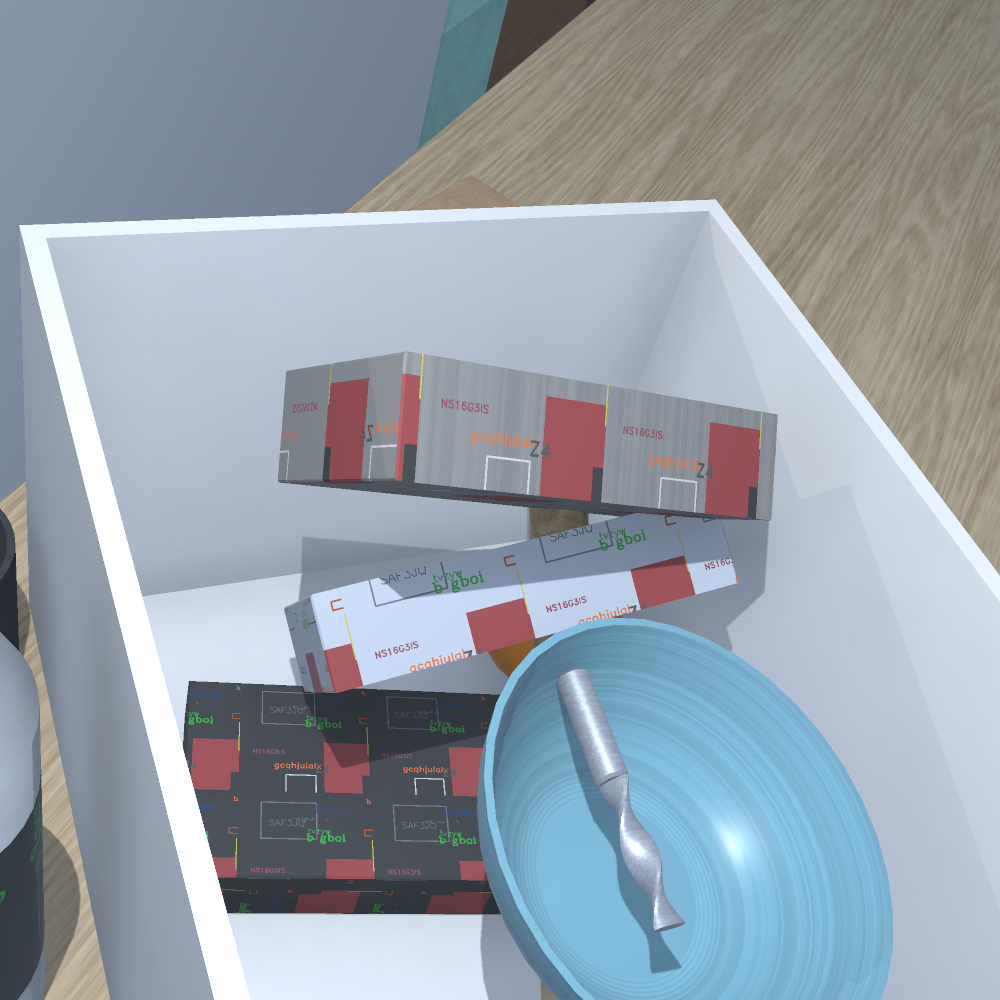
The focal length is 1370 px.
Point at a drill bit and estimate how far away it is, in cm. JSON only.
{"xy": [616, 791], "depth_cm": 47.3}
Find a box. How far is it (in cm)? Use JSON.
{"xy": [522, 440], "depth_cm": 46.4}
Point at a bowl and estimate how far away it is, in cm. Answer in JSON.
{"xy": [712, 816], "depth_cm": 53.1}
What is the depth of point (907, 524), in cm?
51.6
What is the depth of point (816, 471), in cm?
56.2
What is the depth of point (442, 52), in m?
1.872
